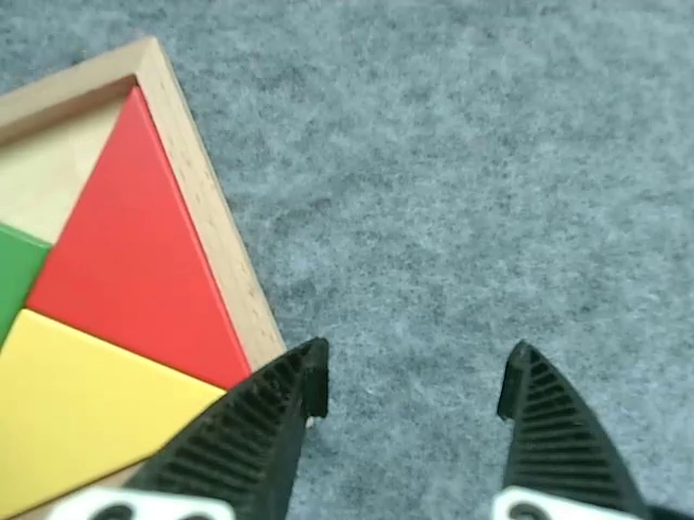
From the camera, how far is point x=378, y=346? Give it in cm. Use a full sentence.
In this image, the depth of point x=378, y=346 is roughly 13.9 centimeters.
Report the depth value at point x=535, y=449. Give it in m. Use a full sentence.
The range from the camera to point x=535, y=449 is 0.087 meters.
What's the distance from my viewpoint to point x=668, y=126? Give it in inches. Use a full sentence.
Point x=668, y=126 has a depth from the camera of 5.9 inches.
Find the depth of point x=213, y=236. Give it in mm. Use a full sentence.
From the viewpoint of this photo, point x=213, y=236 is 135 millimeters away.
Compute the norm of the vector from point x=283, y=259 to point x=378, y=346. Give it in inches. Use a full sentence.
The straight-line distance between point x=283, y=259 and point x=378, y=346 is 1.5 inches.
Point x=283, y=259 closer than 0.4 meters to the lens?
yes
